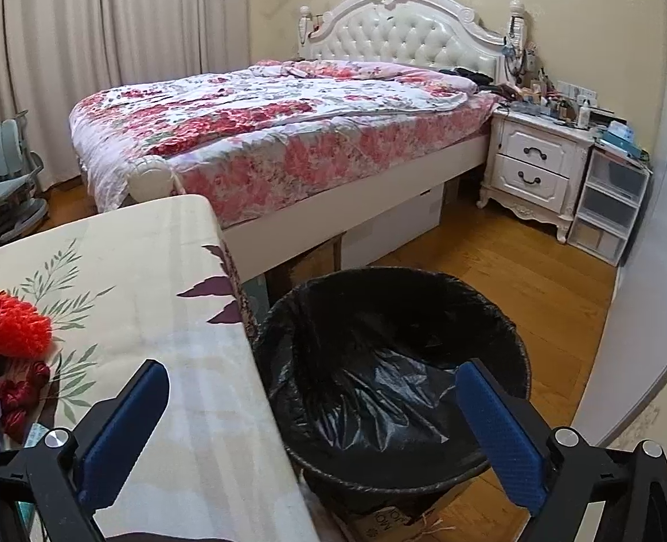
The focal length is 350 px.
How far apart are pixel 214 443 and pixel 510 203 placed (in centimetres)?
185.8

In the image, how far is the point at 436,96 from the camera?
4.309ft

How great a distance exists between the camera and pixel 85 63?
6.143 ft

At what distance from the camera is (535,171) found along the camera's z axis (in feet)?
4.880

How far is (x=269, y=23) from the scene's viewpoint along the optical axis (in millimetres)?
2797

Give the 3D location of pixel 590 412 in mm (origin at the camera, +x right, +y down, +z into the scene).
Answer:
(636, 347, 649)

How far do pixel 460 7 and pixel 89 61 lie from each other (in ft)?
8.789

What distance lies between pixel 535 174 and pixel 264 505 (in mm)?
1793

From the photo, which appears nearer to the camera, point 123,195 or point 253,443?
point 253,443

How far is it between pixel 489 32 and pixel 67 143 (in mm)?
3103

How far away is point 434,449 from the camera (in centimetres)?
31.3

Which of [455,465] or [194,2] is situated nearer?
[455,465]

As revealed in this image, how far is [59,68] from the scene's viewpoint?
5.678ft

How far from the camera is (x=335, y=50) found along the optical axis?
2.404 meters

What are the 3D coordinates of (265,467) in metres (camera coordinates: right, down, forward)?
(-0.037, 0.110, 0.174)

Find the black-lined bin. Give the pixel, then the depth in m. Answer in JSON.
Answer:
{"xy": [391, 371], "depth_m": 0.422}

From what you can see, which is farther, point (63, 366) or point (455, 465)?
point (455, 465)

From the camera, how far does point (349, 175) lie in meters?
1.025
